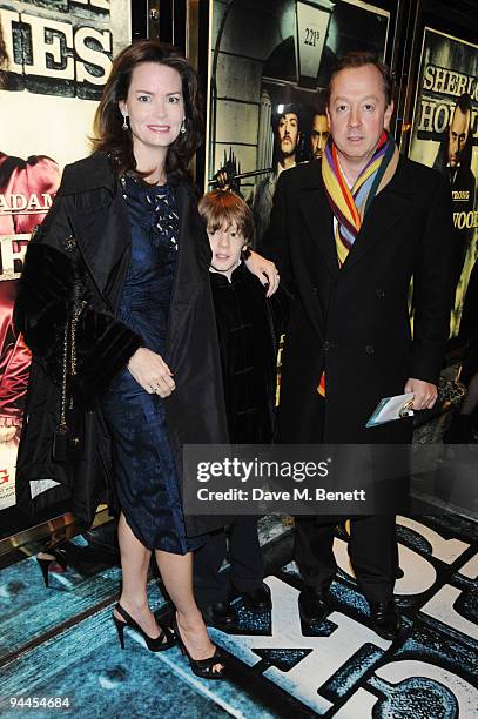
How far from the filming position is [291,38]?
10.3 ft

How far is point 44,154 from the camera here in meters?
2.39

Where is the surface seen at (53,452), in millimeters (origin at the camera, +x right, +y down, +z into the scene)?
(-568, 286, 1876)

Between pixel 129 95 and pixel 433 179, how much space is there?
1.00 metres

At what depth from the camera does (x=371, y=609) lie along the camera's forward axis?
231cm

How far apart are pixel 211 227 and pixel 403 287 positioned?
677mm

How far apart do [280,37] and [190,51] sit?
0.67 metres

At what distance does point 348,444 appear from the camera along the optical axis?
2172 millimetres

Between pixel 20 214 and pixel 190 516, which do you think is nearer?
pixel 190 516

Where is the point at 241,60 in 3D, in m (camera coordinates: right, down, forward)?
(0.01, -1.40, 2.87)

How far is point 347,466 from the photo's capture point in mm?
2246

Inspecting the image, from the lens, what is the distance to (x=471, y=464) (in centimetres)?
371

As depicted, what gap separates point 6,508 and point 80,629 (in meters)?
0.69

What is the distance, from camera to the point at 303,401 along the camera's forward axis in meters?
2.20

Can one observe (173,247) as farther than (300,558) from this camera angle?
No

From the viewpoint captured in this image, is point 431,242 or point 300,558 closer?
point 431,242

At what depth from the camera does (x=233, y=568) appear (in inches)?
93.0

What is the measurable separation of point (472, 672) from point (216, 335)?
148 cm

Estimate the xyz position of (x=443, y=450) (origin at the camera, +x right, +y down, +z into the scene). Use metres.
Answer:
(1.29, 0.58, 3.88)

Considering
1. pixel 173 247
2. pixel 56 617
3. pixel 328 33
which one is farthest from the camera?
pixel 328 33

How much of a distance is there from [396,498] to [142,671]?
42.6 inches

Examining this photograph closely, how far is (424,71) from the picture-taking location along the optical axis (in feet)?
13.7

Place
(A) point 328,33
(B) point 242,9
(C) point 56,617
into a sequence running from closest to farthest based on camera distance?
(C) point 56,617 → (B) point 242,9 → (A) point 328,33
